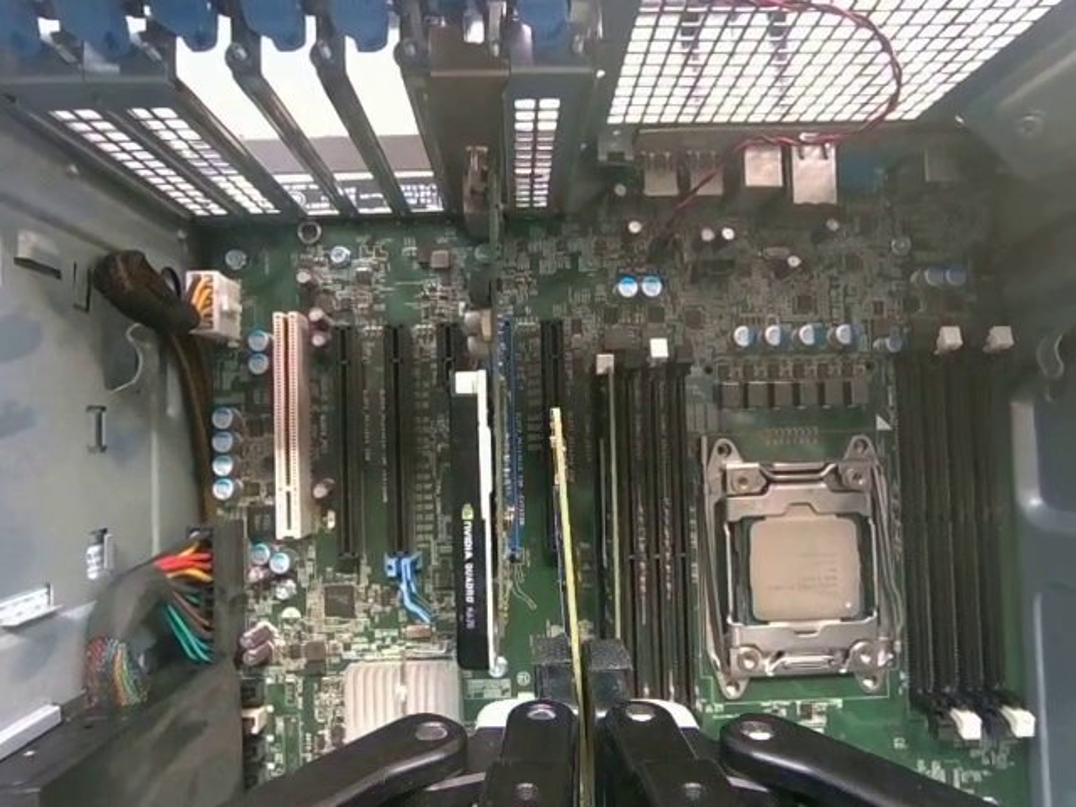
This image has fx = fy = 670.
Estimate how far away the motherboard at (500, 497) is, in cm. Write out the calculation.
Physical span ≈ 30.4 cm
Edges: (219, 499), (984, 494)
Span in the image = √((984 - 219)² + (499 - 494)²) = 765 px
Depth = focal length · physical span / span in the image = 670 · 30.4 / 765 = 26.6 cm
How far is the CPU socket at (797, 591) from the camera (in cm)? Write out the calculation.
Physical span ≈ 8.3 cm
Edges: (793, 463), (801, 675)
Span in the image = √((801 - 793)² + (675 - 463)²) = 212 px
Depth = focal length · physical span / span in the image = 670 · 8.3 / 212 = 26.2 cm
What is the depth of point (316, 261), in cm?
26.7
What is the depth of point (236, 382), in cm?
26.2
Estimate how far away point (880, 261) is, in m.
0.273
